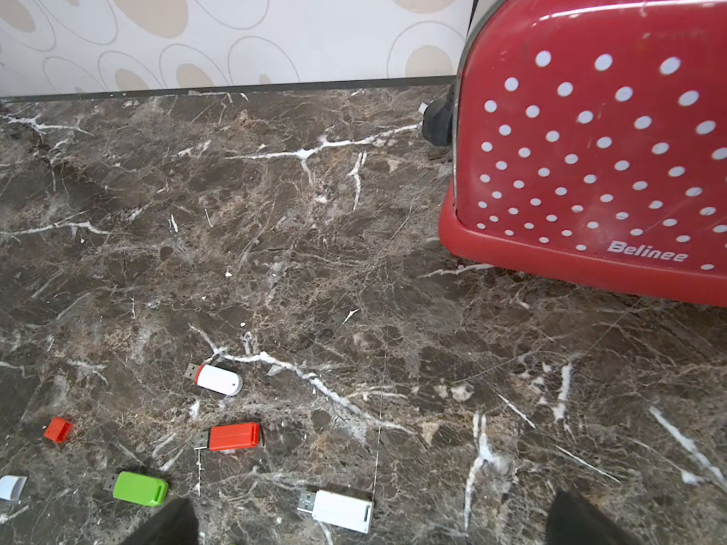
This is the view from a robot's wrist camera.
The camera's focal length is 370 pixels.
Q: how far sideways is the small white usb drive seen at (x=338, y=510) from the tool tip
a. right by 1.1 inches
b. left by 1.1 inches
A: b. left by 1.1 inches
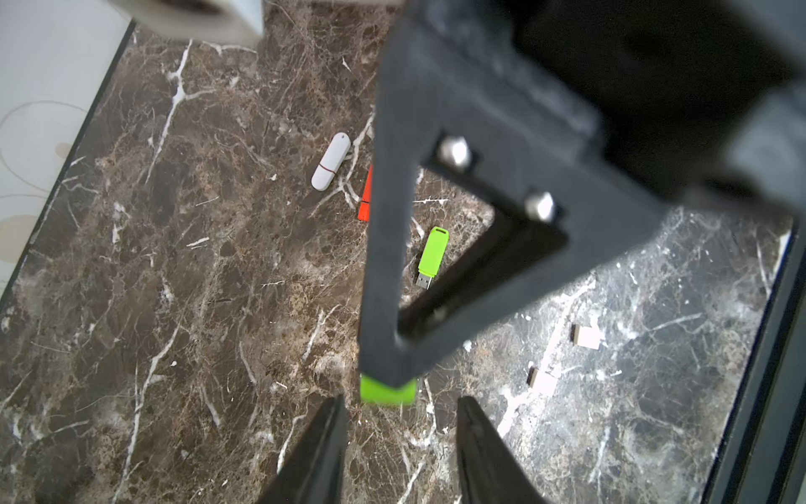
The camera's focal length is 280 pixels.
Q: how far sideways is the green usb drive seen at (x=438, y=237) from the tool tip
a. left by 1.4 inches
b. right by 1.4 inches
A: b. right by 1.4 inches
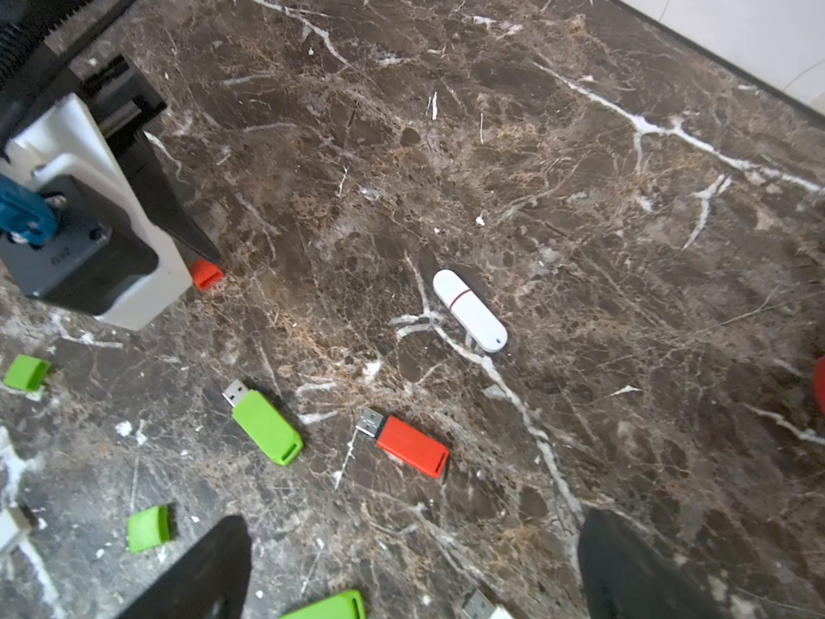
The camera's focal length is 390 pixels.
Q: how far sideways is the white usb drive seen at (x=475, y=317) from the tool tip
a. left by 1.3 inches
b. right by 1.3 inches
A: b. right by 1.3 inches
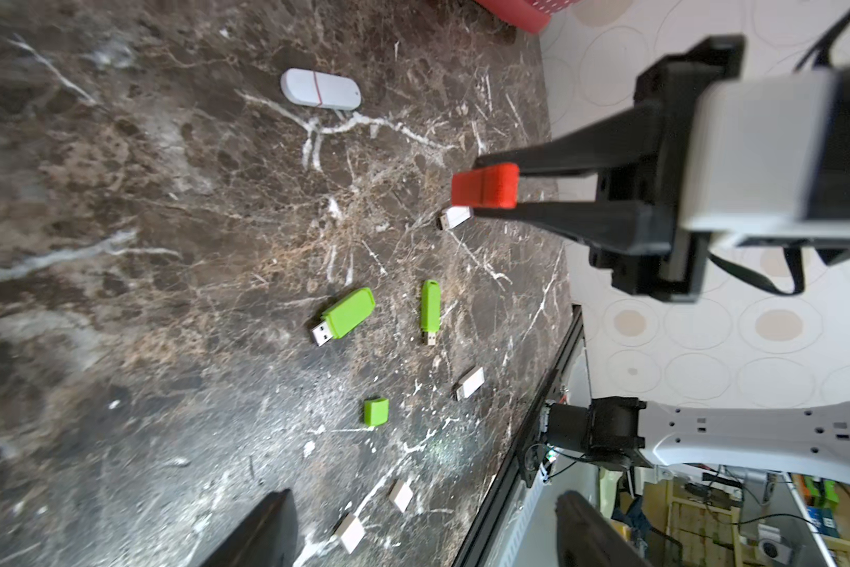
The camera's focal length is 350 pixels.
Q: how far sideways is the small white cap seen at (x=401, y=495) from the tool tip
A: Left by 0.7 inches
